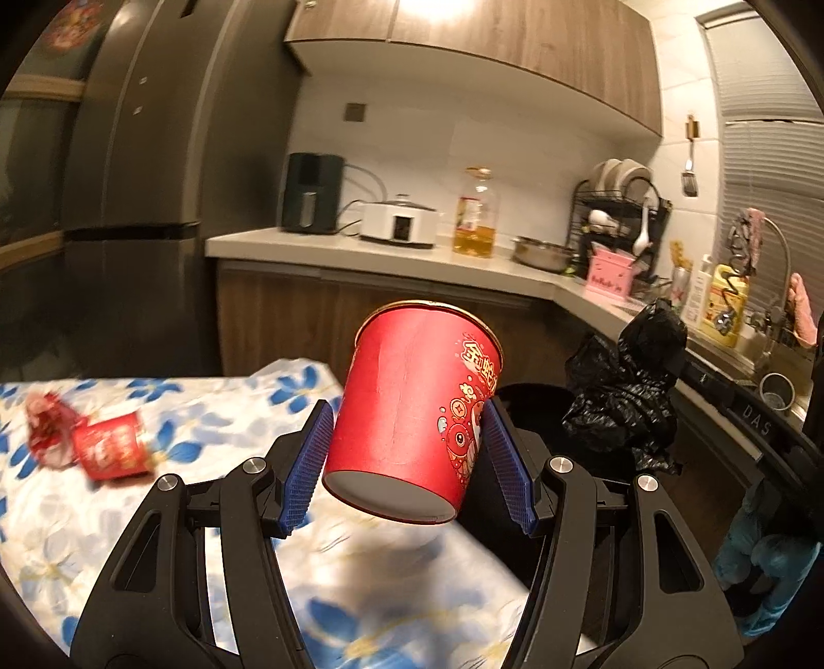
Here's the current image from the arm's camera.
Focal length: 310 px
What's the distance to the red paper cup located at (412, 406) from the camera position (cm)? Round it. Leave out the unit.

10

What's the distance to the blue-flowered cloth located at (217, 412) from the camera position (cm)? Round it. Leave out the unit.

34

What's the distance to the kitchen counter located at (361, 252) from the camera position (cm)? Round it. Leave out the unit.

76

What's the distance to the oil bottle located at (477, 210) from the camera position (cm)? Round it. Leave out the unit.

105

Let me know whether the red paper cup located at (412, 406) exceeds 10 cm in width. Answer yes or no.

no

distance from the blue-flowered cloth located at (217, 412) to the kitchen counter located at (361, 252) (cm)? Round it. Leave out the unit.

53

